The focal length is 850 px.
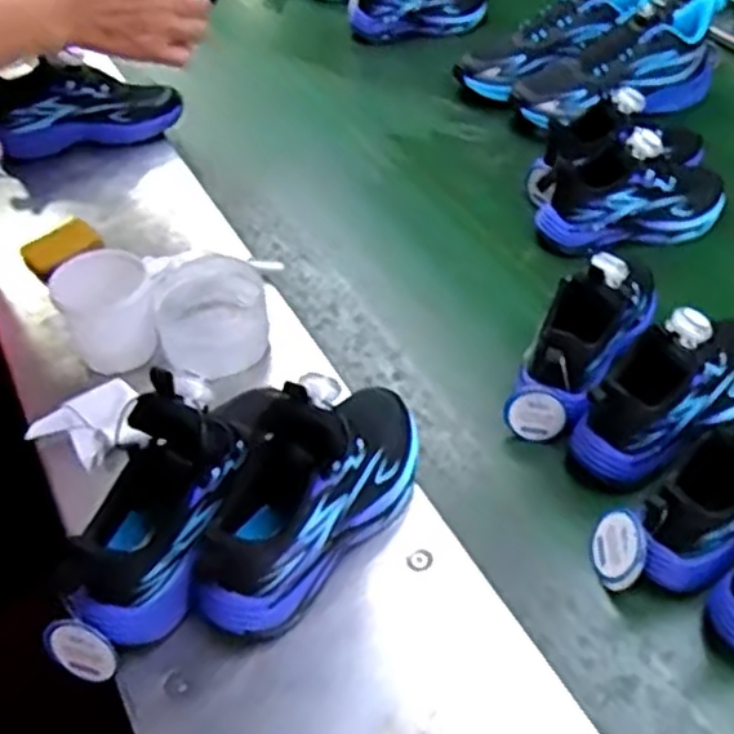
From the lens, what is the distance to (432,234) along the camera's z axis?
90.0cm

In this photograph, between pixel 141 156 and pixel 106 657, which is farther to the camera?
pixel 141 156

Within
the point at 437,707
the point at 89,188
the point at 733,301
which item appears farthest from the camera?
the point at 89,188

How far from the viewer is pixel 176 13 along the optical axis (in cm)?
71.1

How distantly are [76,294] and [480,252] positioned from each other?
1.295 ft

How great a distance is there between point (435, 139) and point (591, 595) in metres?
0.616

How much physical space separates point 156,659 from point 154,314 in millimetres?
287

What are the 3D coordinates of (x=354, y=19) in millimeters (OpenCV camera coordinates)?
(-19, -508, 1229)

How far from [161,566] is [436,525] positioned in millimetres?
197

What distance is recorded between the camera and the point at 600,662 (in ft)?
1.846

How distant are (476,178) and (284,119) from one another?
0.261 m

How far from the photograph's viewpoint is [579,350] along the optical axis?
0.647 m

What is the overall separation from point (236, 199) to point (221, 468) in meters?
0.460

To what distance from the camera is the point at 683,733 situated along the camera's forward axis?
52.9 centimetres

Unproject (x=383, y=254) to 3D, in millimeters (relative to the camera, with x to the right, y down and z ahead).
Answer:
(18, -117, 881)

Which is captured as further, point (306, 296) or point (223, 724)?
point (306, 296)

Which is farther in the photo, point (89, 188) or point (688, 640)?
point (89, 188)

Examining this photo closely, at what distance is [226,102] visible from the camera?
3.597 feet

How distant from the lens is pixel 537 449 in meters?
0.703

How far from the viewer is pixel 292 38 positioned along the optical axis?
1249 millimetres

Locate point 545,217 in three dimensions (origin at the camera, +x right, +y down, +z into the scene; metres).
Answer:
(0.184, -0.155, 0.864)

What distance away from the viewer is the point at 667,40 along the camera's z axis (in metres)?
0.995

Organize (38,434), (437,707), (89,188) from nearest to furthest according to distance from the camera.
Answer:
(437,707)
(38,434)
(89,188)
